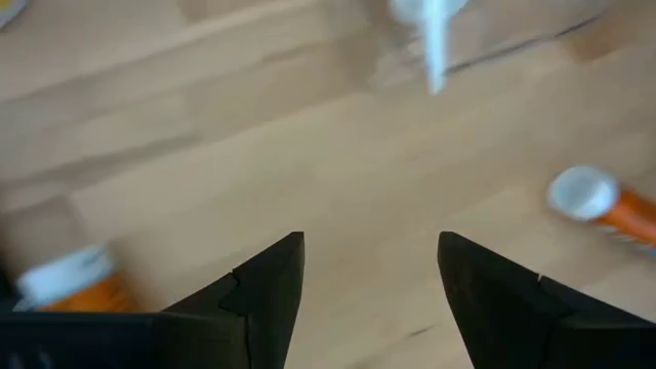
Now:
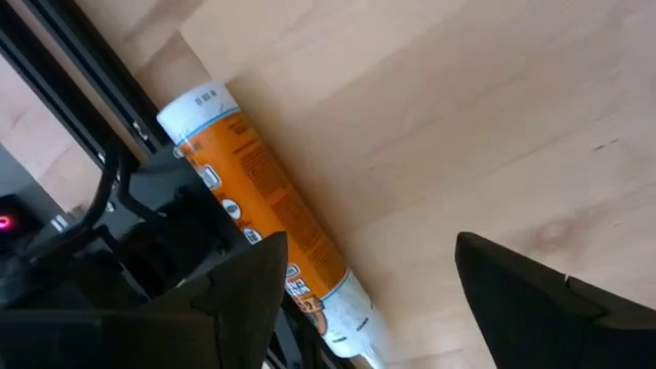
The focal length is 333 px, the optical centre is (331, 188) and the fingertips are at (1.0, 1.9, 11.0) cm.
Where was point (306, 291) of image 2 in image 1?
out of view
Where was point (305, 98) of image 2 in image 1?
[173, 268]
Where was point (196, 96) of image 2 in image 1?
[79, 261]
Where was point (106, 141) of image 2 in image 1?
out of view
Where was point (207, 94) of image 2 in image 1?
[90, 260]
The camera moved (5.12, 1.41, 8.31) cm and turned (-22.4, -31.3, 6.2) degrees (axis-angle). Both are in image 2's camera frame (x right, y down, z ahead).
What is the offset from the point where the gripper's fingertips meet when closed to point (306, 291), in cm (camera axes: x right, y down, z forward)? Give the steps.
In image 1: out of view, so can't triangulate
Estimated depth ≈ 24.8 cm
Right of the camera = (x − centre x) × depth / focal length = (306 − 331) × 24.8 / 333 = -1.9 cm
Down from the camera = (y − centre y) × depth / focal length = (291 − 188) × 24.8 / 333 = 7.7 cm
From the fingertips = (right, down, depth) − fingertips = (-1.9, 7.7, 24.8) − (1.0, 1.9, 11.0) = (-2.9, 5.8, 13.8) cm
Between the fingers? no
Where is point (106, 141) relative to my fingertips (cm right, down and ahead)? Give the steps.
In image 1: out of view, so can't triangulate
Estimated depth ≈ 27.1 cm
Right of the camera ≈ -18.5 cm
Down from the camera ≈ -3.8 cm
From the fingertips = (right, down, depth) − fingertips = (-18.5, -3.8, 27.1) − (1.0, 1.9, 11.0) = (-19.5, -5.7, 16.1) cm
Between the fingers? no
